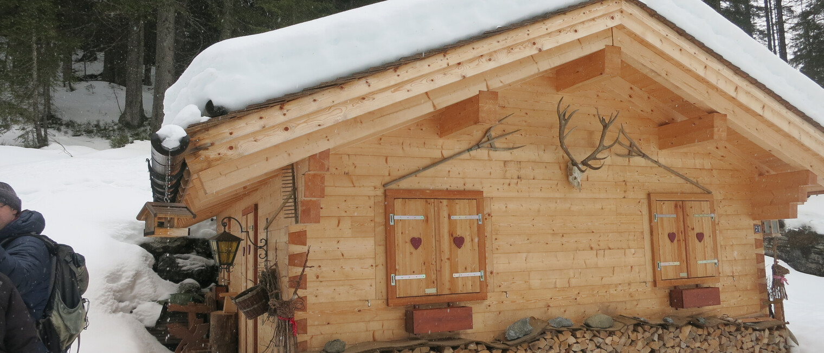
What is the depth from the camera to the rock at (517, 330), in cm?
536.7
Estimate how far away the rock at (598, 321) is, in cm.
570.7
